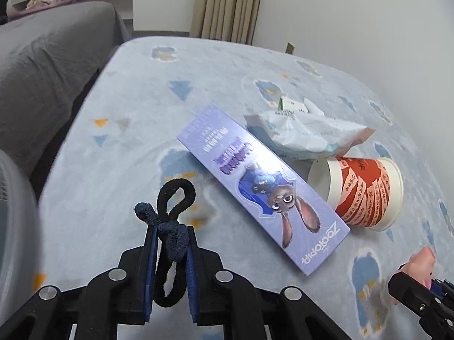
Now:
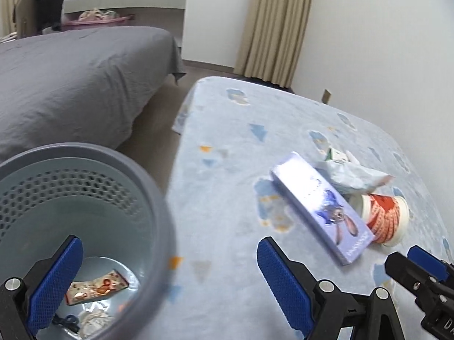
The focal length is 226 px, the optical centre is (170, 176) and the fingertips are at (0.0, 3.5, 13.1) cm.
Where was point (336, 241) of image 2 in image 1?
[283, 242]
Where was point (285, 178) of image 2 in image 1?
[197, 144]
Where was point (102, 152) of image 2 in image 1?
out of view
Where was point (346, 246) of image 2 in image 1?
[301, 249]
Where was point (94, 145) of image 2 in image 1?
out of view
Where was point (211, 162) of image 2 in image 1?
[104, 138]
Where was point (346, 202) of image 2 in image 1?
[298, 177]
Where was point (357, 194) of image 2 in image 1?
[321, 159]
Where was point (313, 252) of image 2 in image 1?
[249, 256]
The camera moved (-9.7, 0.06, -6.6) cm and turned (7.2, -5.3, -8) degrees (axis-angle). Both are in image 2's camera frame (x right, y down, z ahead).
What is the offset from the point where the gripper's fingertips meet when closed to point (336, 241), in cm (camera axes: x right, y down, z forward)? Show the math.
Match in image 1: (283, 242)
Lens distortion: too large to triangulate
Estimated depth: about 18.4 cm
Right of the camera: about 17.5 cm
Down from the camera: about 7.0 cm
From the fingertips = (right, down, depth) - fingertips = (17.5, 7.0, 18.4) - (0.0, 3.5, 13.1) = (17.5, 3.5, 5.3) cm
Would closing now pinch that exact spot? no
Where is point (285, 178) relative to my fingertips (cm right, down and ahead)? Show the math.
Match in image 1: (197, 144)
Lens distortion: too large to triangulate
Estimated depth: about 24.3 cm
Right of the camera: about 13.6 cm
Down from the camera: about 0.3 cm
From the fingertips = (right, down, depth) - fingertips = (13.6, 0.3, 24.3) - (0.0, 3.5, 13.1) = (13.6, -3.2, 11.2) cm
Would closing now pinch that exact spot? no
